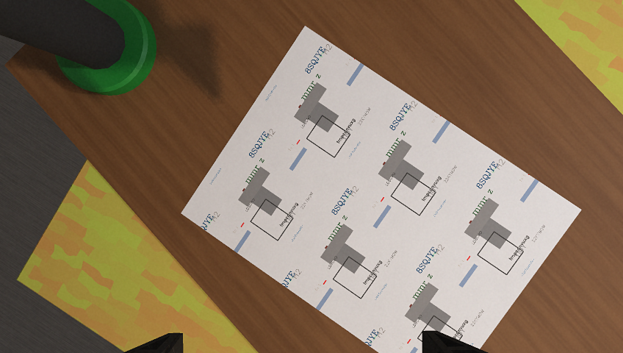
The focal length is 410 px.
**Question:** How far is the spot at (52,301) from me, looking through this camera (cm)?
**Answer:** ~40.5 centimetres

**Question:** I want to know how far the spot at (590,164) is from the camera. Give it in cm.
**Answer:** ~36.3 centimetres

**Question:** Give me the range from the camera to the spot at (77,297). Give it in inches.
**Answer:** ~15.9 inches

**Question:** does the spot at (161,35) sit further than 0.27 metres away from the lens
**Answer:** yes

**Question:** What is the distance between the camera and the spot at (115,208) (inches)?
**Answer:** ~15.7 inches

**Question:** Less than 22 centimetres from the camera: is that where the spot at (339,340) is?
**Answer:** no

